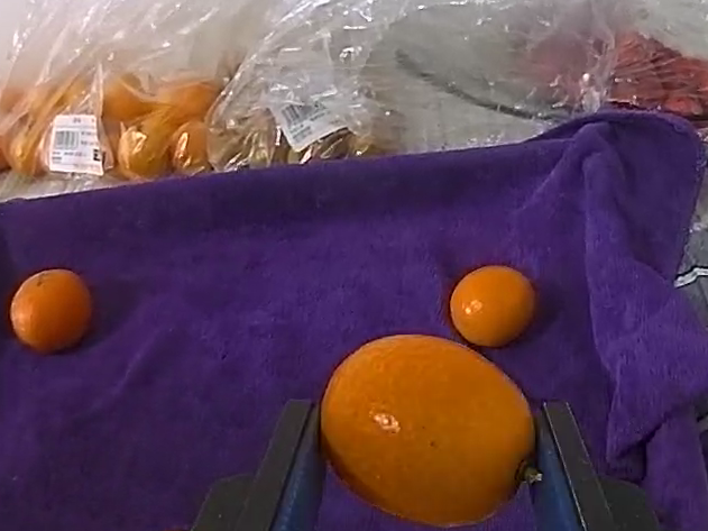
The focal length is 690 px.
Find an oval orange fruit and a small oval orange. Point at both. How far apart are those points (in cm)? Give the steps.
Oval orange fruit: at (423, 426), depth ≈ 10.5 cm
Small oval orange: at (492, 299), depth ≈ 26.6 cm
Gap in the image plane ≈ 2.7 cm
Depth gap = 26.6 - 10.5 = 16.1 cm
Straight-line distance = √(gap in the image plane² + depth gap²) = √(2.7² + 16.1²) = 16.3 cm
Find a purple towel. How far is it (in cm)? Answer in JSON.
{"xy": [236, 289], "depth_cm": 31.7}
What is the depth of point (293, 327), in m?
0.296
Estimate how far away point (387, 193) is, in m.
0.332
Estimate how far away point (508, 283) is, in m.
0.268
